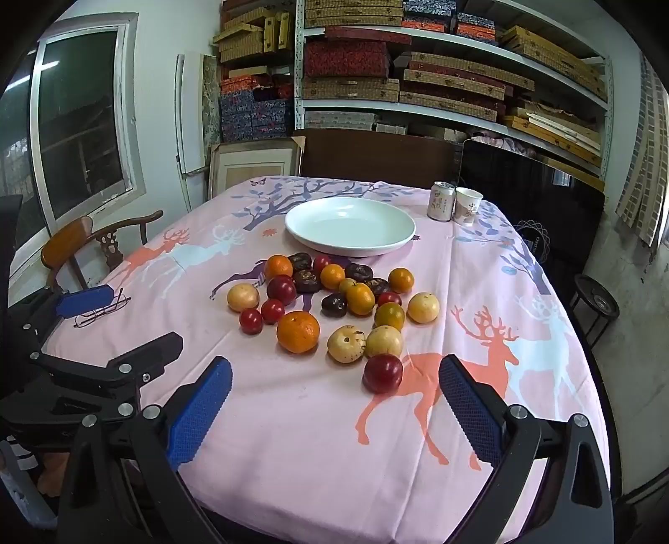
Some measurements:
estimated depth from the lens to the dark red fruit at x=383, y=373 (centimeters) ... 24.1
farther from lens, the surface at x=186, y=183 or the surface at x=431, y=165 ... surface at x=186, y=183
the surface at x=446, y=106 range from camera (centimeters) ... 99.1
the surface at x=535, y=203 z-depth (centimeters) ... 99.4
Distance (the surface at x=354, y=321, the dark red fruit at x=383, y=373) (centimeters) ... 9.9
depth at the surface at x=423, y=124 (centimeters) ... 118.5
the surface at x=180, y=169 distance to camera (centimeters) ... 128.9
